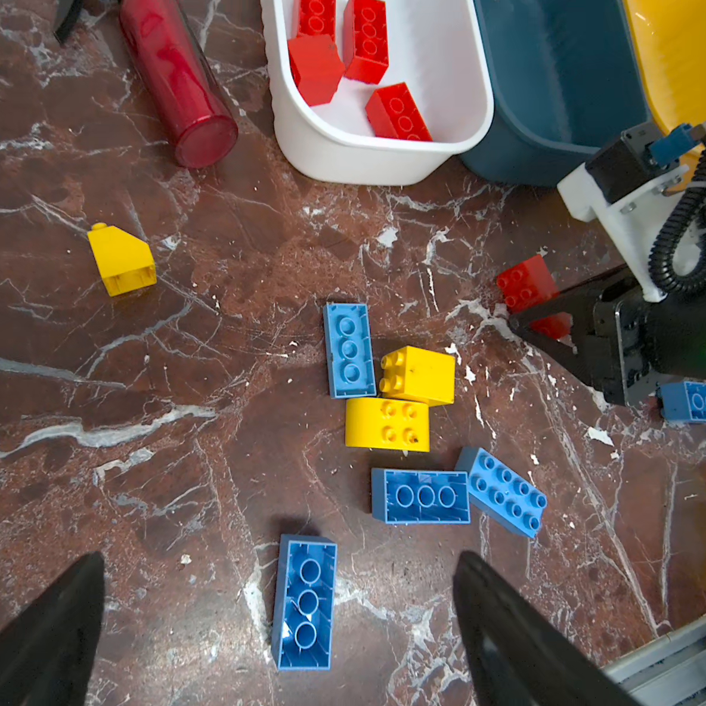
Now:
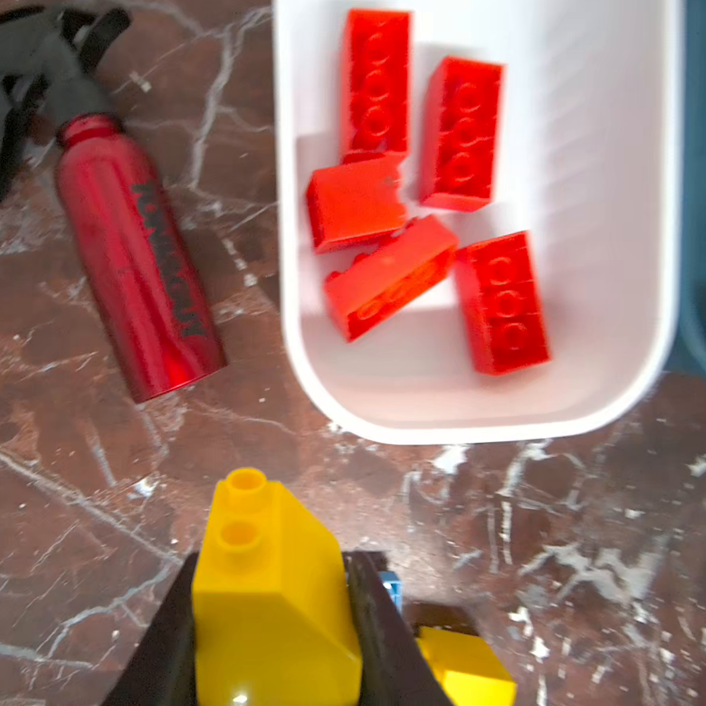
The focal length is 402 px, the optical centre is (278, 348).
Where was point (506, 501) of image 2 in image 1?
[428, 268]
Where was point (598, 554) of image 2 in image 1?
[494, 307]
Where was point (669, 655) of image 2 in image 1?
[553, 380]
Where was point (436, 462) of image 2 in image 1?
[379, 239]
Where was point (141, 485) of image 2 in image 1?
[167, 241]
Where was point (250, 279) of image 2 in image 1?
[242, 112]
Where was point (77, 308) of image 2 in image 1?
[118, 116]
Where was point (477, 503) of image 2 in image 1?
[410, 268]
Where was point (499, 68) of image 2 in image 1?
[382, 2]
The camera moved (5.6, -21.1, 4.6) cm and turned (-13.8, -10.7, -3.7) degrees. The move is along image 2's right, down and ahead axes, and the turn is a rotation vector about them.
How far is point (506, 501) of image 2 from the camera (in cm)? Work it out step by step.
Match in image 1: (428, 268)
Lens distortion: small, but non-square pixels can throw off triangulation
Estimated depth ≈ 23.5 cm
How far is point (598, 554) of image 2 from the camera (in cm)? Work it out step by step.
Match in image 1: (494, 307)
Lens distortion: small, but non-square pixels can throw off triangulation
Estimated depth ≈ 24.0 cm
